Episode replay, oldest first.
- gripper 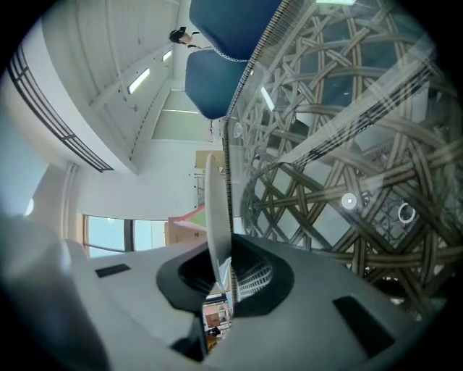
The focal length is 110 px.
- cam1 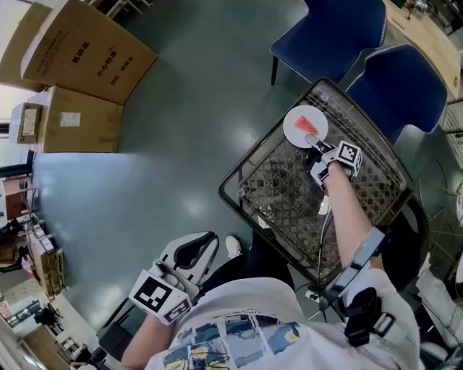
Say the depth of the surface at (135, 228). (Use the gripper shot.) 2.31 meters
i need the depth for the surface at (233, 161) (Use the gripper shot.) 0.22 meters
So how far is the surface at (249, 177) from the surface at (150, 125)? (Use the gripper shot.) 4.35 meters
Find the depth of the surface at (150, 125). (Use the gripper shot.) 2.93 meters
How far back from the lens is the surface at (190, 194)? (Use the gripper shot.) 2.83 meters
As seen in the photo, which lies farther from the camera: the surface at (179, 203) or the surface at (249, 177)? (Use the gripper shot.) The surface at (179, 203)
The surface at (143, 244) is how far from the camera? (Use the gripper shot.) 2.26 meters
